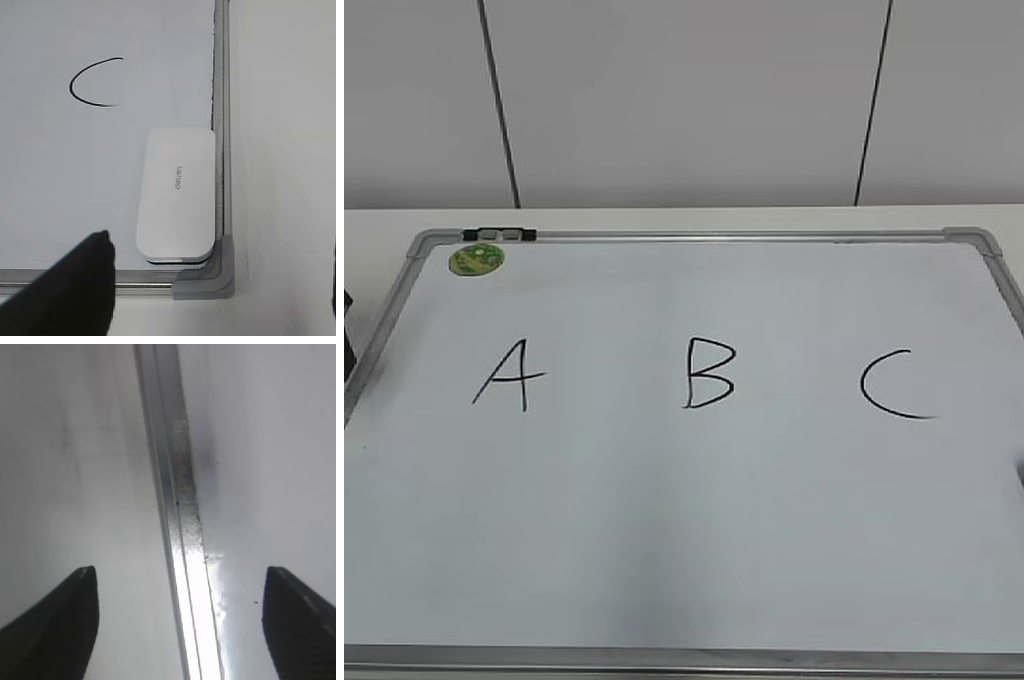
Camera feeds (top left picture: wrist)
Estimate the distance from the fingertips to the eraser at column 177, row 195.
(A) 14 in
(B) 9 in
(C) 20 in
Answer: (B) 9 in
